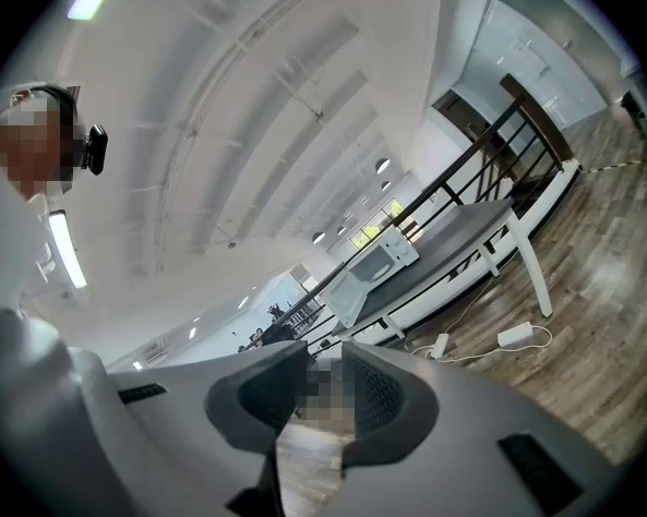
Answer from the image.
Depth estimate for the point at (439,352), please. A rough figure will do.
100 centimetres
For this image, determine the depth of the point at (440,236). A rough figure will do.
92 centimetres
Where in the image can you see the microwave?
(380,259)
